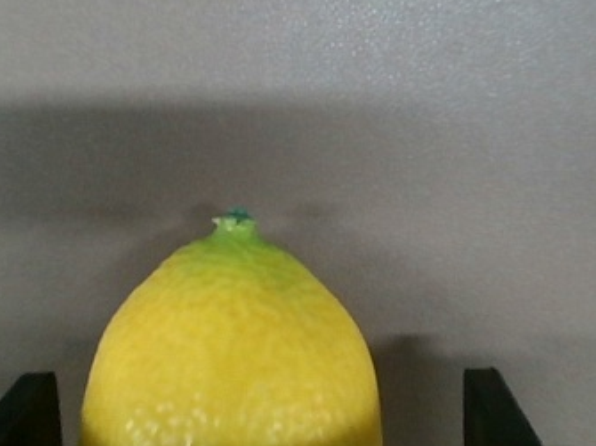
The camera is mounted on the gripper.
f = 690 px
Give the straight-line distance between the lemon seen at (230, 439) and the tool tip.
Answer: 4.9 centimetres.
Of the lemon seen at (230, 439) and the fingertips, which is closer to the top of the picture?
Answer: The fingertips.
